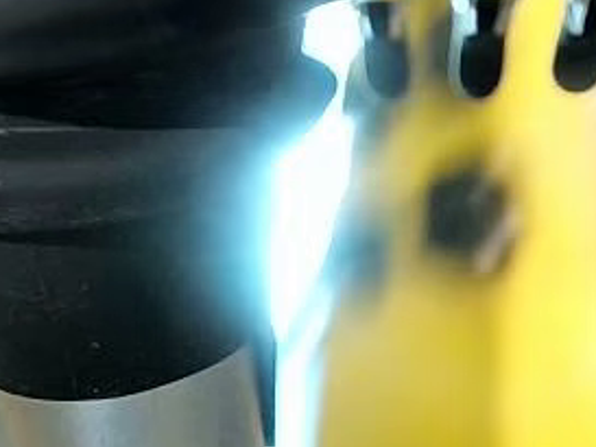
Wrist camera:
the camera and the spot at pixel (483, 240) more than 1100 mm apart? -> no
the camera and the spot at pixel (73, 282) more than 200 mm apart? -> no
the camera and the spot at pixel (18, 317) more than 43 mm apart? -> yes
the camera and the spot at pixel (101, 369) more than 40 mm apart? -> yes
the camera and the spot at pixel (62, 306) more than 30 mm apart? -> yes
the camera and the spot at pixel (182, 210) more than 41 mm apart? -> yes
